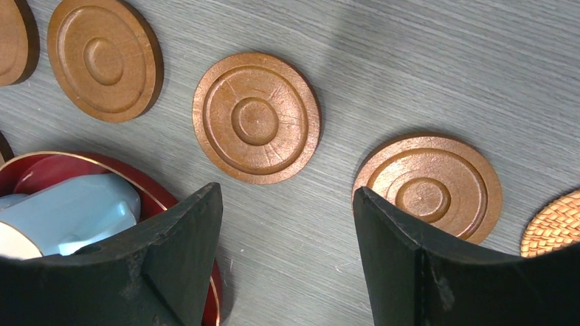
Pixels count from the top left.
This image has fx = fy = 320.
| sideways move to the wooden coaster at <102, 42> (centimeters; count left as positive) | 16.0 |
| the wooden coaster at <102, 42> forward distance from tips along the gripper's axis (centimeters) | 16.5 |
